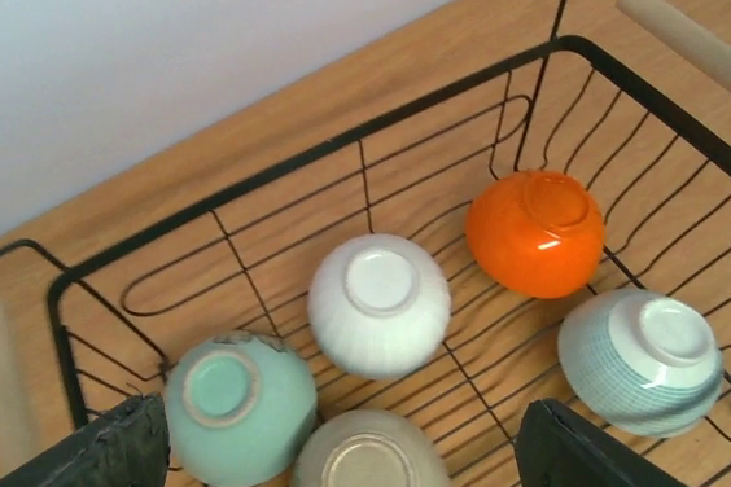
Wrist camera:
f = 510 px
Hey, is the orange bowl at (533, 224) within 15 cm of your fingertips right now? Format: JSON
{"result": false}
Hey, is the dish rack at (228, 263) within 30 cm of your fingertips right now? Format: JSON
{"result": false}
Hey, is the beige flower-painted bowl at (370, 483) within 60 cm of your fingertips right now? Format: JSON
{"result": true}
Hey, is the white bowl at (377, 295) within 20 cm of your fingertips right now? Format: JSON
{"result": false}
